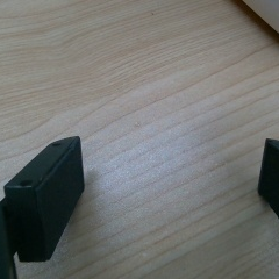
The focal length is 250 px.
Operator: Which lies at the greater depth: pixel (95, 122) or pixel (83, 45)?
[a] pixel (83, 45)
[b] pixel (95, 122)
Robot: [a]
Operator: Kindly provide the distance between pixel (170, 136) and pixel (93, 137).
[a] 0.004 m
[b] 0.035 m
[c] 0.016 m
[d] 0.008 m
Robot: [b]
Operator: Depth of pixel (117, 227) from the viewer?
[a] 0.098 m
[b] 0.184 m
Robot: [a]
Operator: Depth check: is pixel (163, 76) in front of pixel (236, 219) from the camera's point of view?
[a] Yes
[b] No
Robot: [b]
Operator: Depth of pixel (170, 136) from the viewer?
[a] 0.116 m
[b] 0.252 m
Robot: [a]
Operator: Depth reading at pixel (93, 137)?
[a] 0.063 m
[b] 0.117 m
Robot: [b]
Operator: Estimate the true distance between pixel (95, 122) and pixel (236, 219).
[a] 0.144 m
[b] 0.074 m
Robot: [b]
